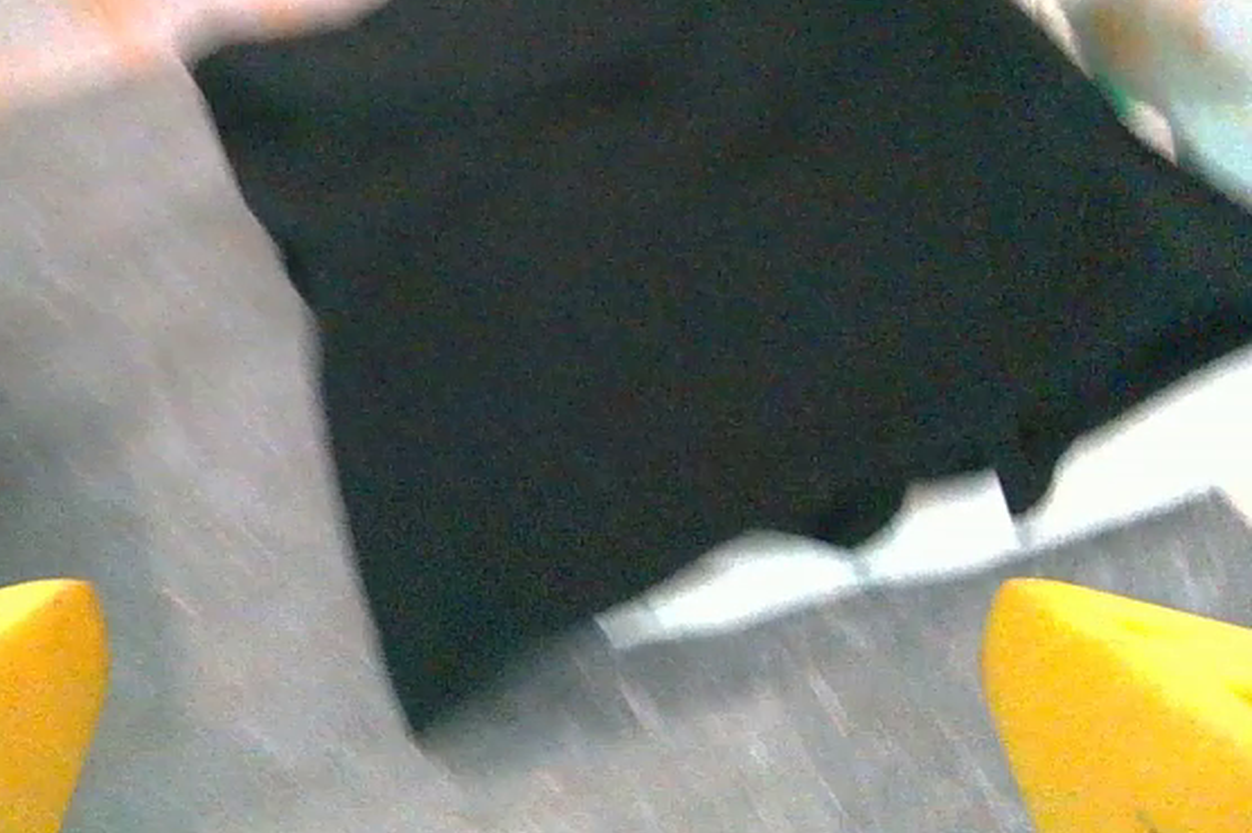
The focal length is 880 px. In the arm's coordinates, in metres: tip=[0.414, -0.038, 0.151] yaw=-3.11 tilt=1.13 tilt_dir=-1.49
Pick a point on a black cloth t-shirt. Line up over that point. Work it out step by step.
Black cloth t-shirt: pixel (712, 208)
Going straight down, the gripper lands at: (606, 818)
Error right in the image ≈ 0.036 m
Error up in the image ≈ 0.120 m
Image right, in the arm's axes = (cos(yaw), sin(yaw)) = (cos(-3.11), sin(-3.11)) = (-1.000, -0.032)
Image up, in the arm's axes = (-sin(yaw), cos(yaw)) = (0.032, -1.000)
Move = error right · image right + error up · image up = 0.036 · (-1.000, -0.032) + 0.120 · (0.032, -1.000) = (-0.032, -0.121) m
Goal = tip + move = (0.414, -0.038) + (-0.032, -0.121) = (0.382, -0.159) m
Distance to move = √((-0.032)² + (-0.121)²) = 0.125 m
Lined up before the move (within 0.02 m)? 0.125 ≥ 0.02, so no
